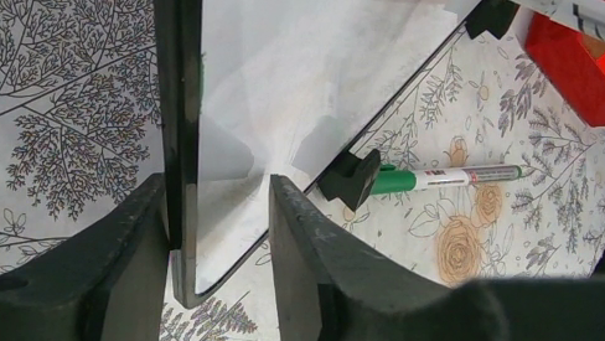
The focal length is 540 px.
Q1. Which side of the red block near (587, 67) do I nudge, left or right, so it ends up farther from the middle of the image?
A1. left

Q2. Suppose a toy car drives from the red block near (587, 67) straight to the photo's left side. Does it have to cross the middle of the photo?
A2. yes

